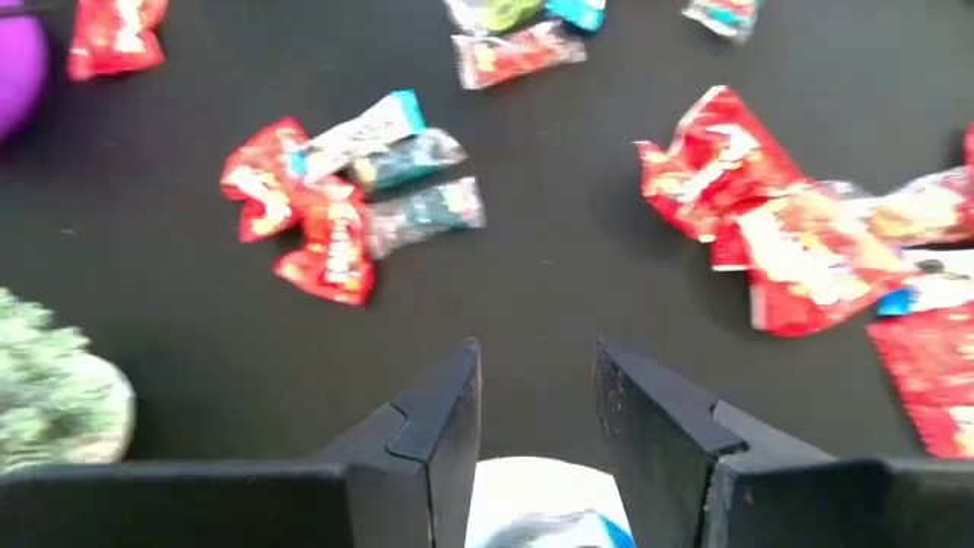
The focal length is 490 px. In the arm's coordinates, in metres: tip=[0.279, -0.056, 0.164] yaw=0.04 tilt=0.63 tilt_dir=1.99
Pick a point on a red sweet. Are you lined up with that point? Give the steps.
Red sweet: at (827, 268)
Where the gripper would land, going straight down: (597, 371)
Offset right in the image: about 0.113 m
Offset up in the image: about 0.048 m
Image right, in the arm's axes = (cos(yaw), sin(yaw)) = (cos(0.04), sin(0.04)) = (0.999, 0.040)
Image up, in the arm's axes = (-sin(yaw), cos(yaw)) = (-0.040, 0.999)
Move = offset right * image right + offset up * image up = 0.113 * (0.999, 0.040) + 0.048 * (-0.040, 0.999) = (0.111, 0.052) m
Target = tip + move = (0.279, -0.056) + (0.111, 0.052) = (0.390, -0.004) m
Length of the move = sqrt(0.111^2 + 0.052^2) = 0.123 m
Lined up (within 0.02 m)? 0.123 >= 0.02, so no
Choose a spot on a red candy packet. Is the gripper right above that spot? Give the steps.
Red candy packet: at (725, 166)
Where the gripper would land, going straight down: (597, 371)
Offset right in the image: about 0.071 m
Offset up in the image: about 0.103 m
Image right, in the arm's axes = (cos(yaw), sin(yaw)) = (cos(0.04), sin(0.04)) = (0.999, 0.040)
Image up, in the arm's axes = (-sin(yaw), cos(yaw)) = (-0.040, 0.999)
Move = offset right * image right + offset up * image up = 0.071 * (0.999, 0.040) + 0.103 * (-0.040, 0.999) = (0.067, 0.106) m
Target = tip + move = (0.279, -0.056) + (0.067, 0.106) = (0.346, 0.050) m
Length of the move = sqrt(0.067^2 + 0.106^2) = 0.125 m
Lined up (within 0.02 m)? 0.125 >= 0.02, so no
